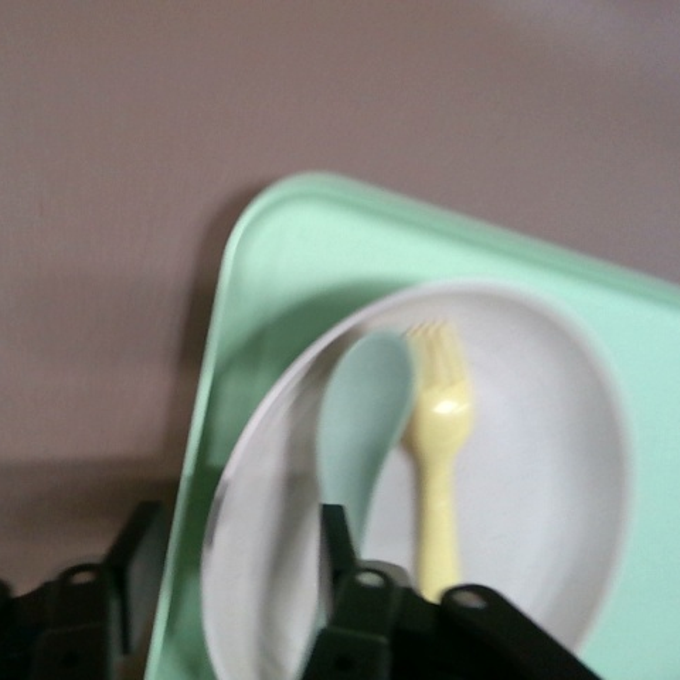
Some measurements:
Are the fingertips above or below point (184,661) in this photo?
above

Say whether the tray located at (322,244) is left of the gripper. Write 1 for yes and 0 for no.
0

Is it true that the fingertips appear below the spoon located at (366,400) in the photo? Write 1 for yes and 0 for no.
1

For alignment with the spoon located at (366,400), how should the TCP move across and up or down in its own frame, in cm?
right: 4 cm and up: 4 cm

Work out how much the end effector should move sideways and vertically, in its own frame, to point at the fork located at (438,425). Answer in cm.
right: 7 cm and up: 3 cm

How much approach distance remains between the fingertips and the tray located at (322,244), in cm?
about 5 cm

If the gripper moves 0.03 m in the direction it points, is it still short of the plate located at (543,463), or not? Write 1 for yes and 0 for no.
1

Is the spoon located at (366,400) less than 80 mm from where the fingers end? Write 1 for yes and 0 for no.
1

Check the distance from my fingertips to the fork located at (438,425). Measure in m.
about 0.09 m

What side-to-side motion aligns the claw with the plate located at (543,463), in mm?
right: 125 mm

